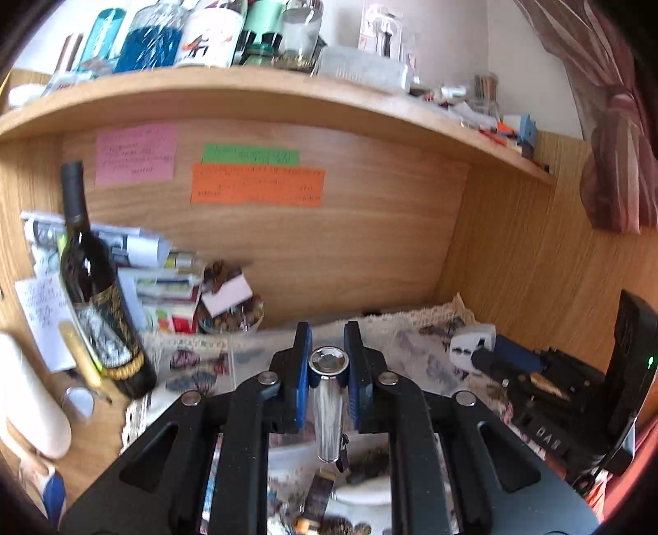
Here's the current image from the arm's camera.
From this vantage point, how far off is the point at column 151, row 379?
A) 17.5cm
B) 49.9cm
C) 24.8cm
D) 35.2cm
C
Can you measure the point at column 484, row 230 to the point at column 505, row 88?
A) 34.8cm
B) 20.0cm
A
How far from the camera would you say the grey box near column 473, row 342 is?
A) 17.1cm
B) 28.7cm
A
